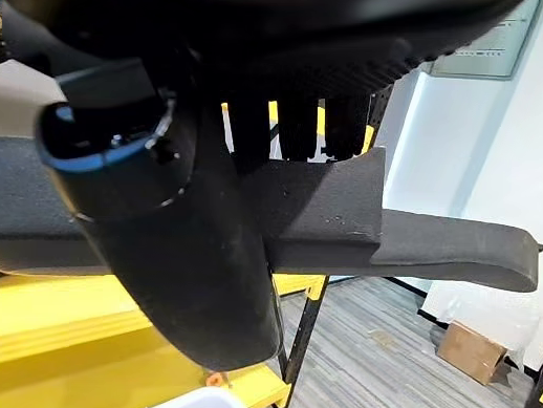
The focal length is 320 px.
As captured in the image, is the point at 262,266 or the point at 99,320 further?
the point at 99,320

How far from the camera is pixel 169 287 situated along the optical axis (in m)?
0.06

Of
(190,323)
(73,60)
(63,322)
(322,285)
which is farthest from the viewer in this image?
(322,285)

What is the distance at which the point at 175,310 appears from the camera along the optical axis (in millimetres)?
67

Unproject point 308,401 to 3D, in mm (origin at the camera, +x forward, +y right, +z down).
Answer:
(1196, 144, 765)

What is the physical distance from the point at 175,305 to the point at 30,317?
1.462 ft

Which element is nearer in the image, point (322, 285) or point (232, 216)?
point (232, 216)

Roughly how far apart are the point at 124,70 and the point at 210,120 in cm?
1.5

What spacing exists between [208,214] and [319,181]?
3.6 cm

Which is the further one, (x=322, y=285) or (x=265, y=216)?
(x=322, y=285)

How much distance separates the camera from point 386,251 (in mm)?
82

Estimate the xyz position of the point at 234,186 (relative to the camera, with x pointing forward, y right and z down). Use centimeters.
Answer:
(6.3, -0.7, -0.4)

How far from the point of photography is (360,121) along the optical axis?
0.10m

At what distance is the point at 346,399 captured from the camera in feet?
4.14

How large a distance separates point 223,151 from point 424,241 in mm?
60

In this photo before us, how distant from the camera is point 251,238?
6.7 cm

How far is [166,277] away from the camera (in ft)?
0.20

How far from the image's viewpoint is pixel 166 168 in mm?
51

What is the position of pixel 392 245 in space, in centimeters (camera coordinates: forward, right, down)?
(8.4, 3.2, 1.1)

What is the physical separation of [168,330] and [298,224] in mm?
39

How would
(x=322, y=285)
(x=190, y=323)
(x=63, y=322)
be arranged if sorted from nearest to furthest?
1. (x=190, y=323)
2. (x=63, y=322)
3. (x=322, y=285)

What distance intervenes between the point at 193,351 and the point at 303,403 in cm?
133.4

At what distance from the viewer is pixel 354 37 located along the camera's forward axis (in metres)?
0.05
